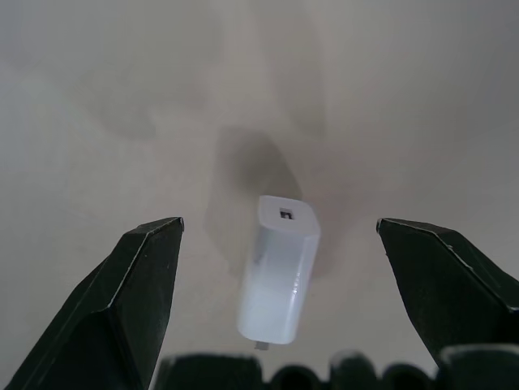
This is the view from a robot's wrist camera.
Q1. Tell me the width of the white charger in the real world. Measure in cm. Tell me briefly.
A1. The estimated width of the white charger is 2.4 centimeters.

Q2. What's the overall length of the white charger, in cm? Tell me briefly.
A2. The estimated length of the white charger is 5.8 centimeters.

